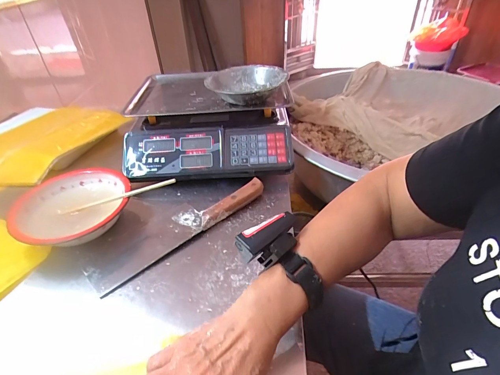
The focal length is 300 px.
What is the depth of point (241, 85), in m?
0.59
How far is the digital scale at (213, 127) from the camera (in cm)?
66.4
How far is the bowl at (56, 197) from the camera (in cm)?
49.3
